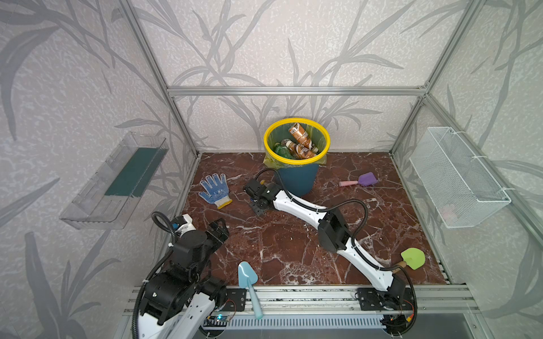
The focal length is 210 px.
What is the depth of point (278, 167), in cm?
83.1
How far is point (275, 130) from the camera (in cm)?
94.9
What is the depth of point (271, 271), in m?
0.82
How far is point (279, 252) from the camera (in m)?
0.86
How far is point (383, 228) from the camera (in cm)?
93.6
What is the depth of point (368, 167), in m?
1.18
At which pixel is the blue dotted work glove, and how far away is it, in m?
(218, 194), 1.045 m
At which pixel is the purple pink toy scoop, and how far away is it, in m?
(366, 179), 1.102 m
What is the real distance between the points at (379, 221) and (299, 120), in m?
0.59
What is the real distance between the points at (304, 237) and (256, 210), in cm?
23.9
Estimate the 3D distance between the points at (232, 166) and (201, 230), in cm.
69.7
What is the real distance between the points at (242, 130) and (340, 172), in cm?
59.7
